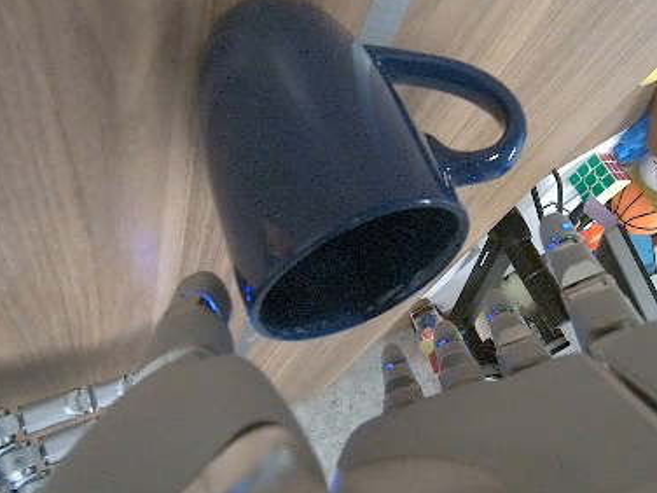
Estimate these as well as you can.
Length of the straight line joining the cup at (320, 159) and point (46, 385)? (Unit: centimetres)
33.7cm

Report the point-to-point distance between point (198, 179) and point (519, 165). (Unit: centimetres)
27.2cm

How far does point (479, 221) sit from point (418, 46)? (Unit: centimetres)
25.1cm

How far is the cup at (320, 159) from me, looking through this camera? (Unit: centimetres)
11.7cm

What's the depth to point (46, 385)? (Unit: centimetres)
33.8cm

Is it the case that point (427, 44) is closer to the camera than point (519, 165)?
yes

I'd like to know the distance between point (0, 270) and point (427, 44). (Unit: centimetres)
24.0cm

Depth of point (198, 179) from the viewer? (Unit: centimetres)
21.9cm

